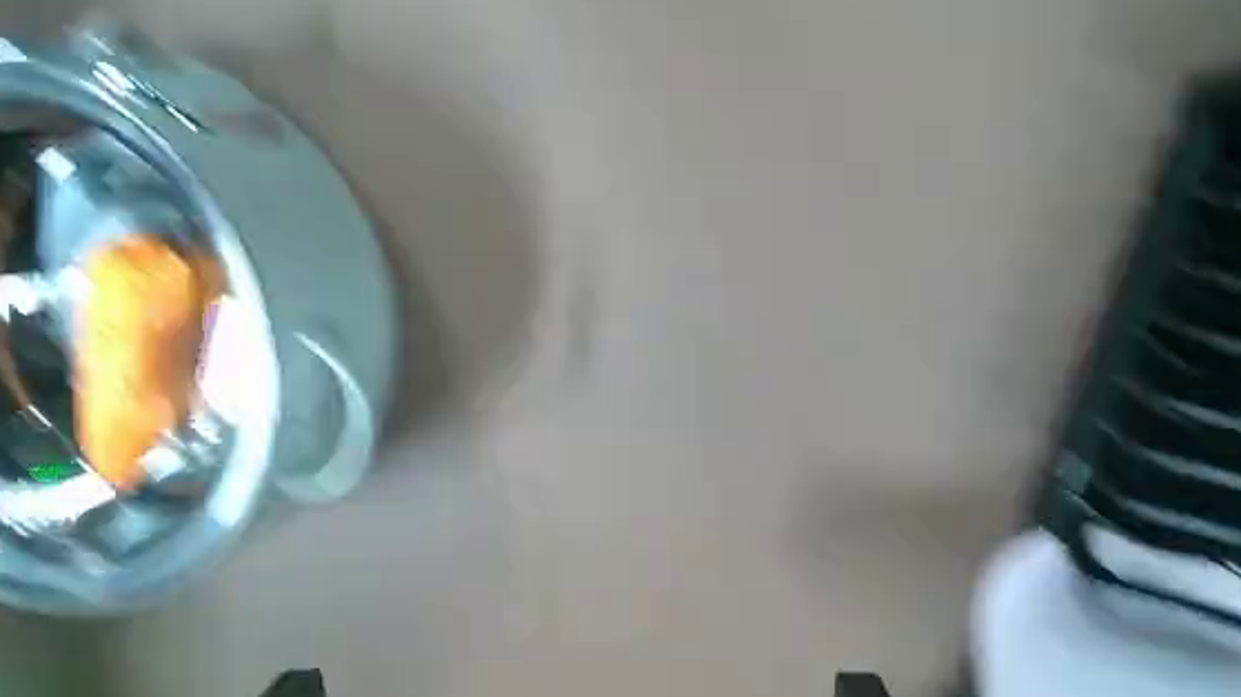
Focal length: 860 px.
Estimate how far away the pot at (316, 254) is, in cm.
40.3
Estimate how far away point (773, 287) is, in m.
0.43
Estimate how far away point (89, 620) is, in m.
0.54
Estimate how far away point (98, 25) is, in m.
0.45
